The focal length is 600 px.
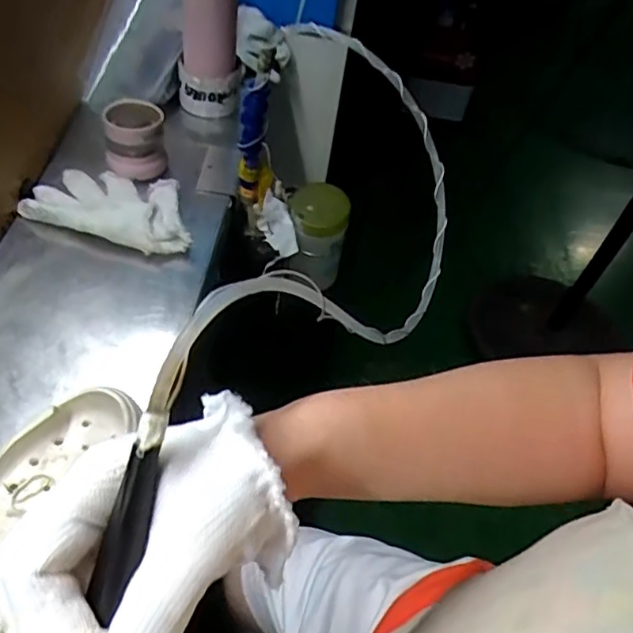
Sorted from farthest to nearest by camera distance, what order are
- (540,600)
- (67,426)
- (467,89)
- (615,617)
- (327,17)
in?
1. (467,89)
2. (327,17)
3. (67,426)
4. (540,600)
5. (615,617)

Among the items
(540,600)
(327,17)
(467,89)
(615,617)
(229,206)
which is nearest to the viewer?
(615,617)

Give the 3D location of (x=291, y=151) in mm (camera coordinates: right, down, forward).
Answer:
(-50, -330, 1190)

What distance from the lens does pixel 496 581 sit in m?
0.265

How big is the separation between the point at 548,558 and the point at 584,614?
0.037m

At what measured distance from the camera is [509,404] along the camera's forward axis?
30.6 cm

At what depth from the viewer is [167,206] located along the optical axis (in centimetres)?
65.8

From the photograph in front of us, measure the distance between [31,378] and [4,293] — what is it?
0.337 ft

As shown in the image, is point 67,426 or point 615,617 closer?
point 615,617

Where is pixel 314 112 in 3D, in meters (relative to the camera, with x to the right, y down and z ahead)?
(-0.004, -0.367, 1.071)

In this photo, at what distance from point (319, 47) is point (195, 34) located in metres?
0.255

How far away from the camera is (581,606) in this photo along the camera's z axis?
20.8cm

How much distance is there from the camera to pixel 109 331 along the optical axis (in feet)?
1.852

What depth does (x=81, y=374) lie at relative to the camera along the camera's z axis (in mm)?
534

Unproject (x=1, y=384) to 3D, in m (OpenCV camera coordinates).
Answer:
(-0.274, 0.059, 0.519)

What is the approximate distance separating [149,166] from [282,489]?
55.9cm

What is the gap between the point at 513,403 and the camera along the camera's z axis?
1.005 feet

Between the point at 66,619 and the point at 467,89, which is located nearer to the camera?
the point at 66,619

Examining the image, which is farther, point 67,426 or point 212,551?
point 67,426

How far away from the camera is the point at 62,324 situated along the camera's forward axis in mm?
565

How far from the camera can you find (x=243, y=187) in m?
0.711

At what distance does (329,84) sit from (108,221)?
0.511 metres

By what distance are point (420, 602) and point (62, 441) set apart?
297 millimetres
